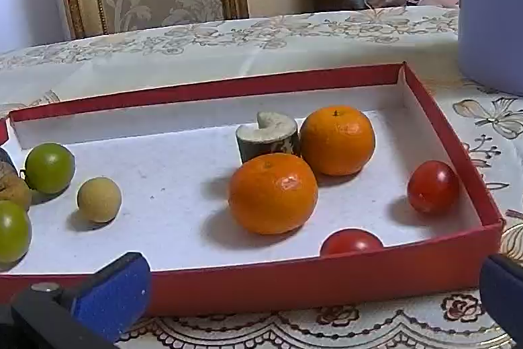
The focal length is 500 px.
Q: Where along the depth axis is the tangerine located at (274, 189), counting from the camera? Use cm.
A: Depth: 23.3 cm.
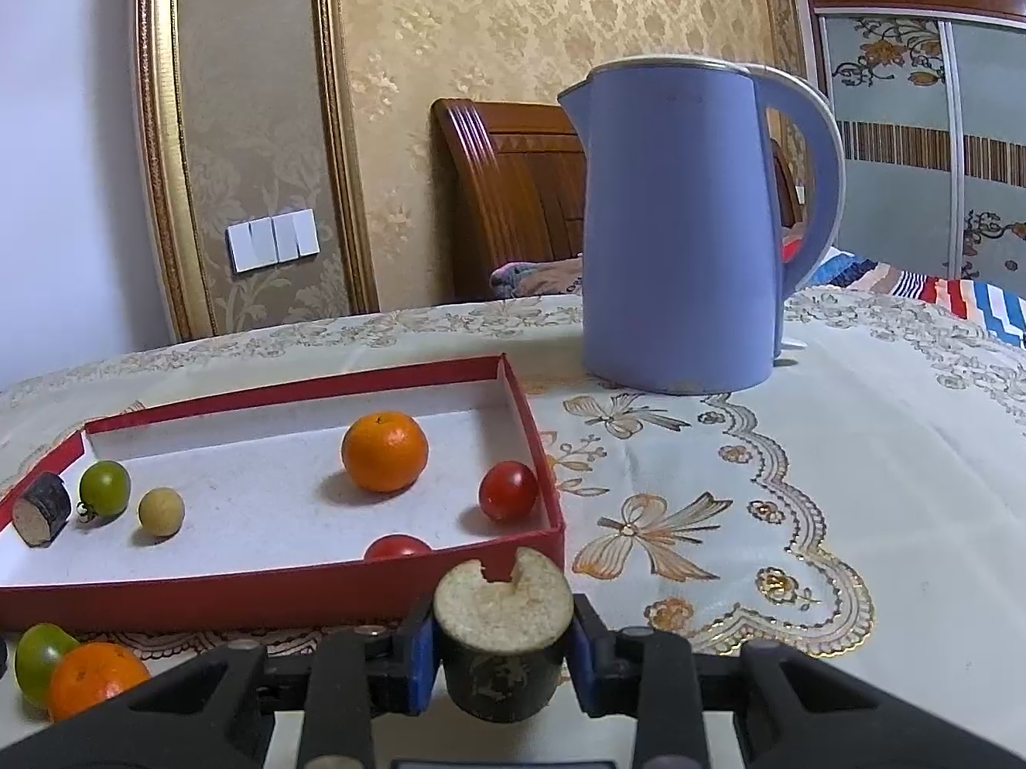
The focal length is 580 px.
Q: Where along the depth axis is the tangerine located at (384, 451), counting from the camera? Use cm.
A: Depth: 27.1 cm.
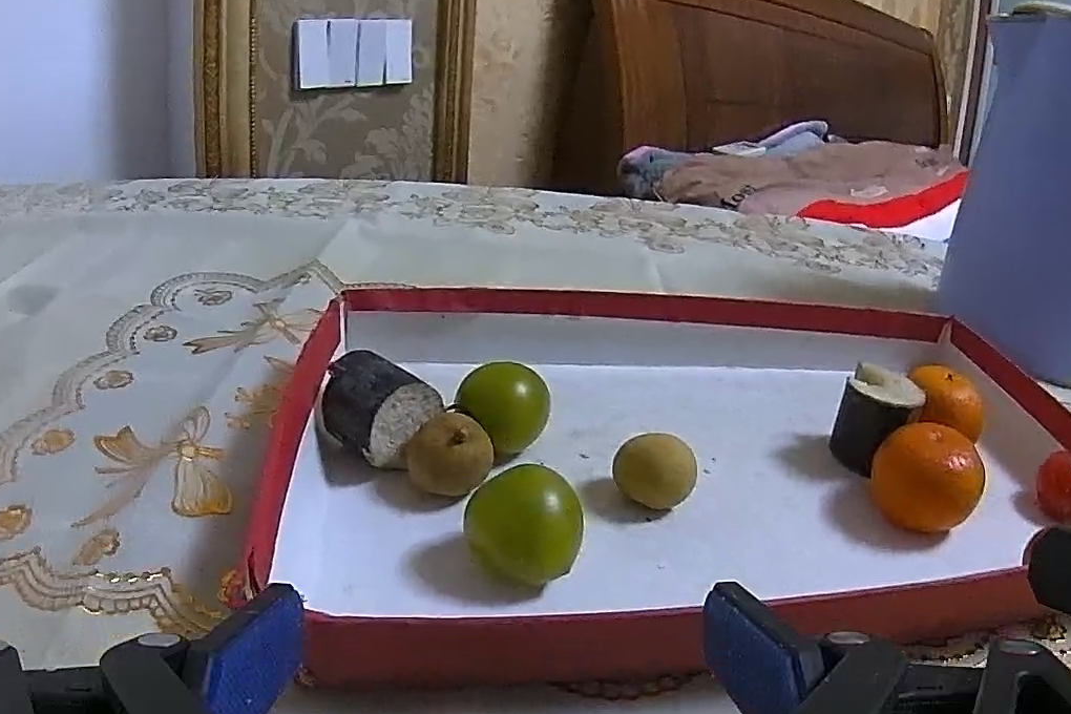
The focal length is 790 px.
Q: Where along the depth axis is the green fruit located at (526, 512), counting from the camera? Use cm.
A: Depth: 21.7 cm.
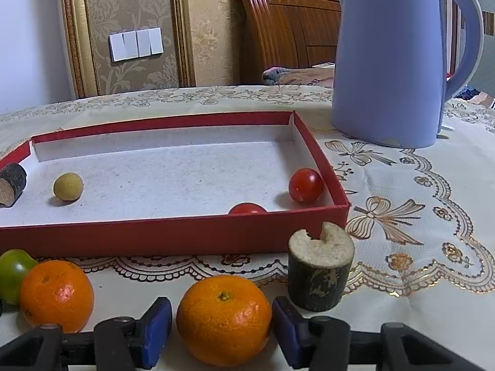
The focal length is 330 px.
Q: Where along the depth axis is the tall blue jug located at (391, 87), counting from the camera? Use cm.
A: Depth: 32.1 cm.
